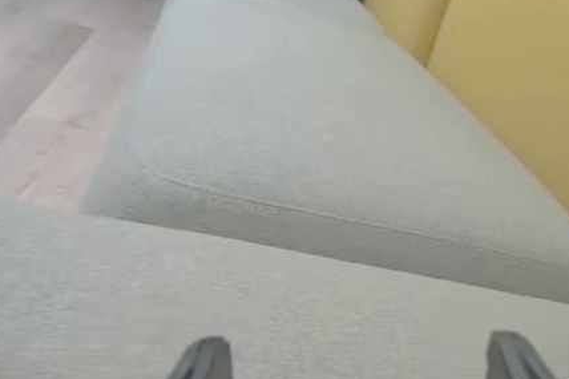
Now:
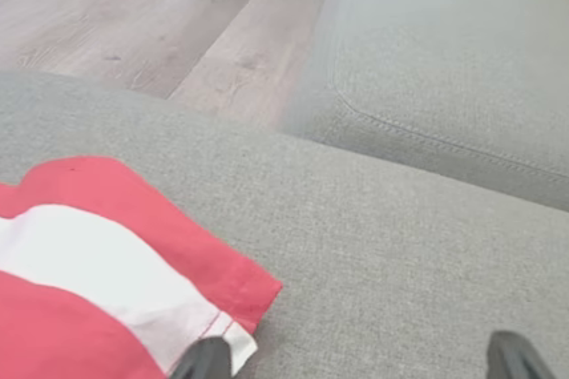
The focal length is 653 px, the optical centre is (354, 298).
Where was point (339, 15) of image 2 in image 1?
[147, 75]
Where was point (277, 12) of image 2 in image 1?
[105, 67]
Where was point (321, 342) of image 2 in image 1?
out of view
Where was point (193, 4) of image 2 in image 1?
[11, 62]
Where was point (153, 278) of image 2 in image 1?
out of view
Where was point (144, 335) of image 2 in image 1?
out of view
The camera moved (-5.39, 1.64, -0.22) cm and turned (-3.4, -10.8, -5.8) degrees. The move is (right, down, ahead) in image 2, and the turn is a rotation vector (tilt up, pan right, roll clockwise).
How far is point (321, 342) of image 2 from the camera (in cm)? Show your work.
In image 1: out of view, so can't triangulate
Depth ≈ 25.5 cm
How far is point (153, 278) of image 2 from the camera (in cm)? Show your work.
In image 1: out of view, so can't triangulate
Depth ≈ 20.4 cm
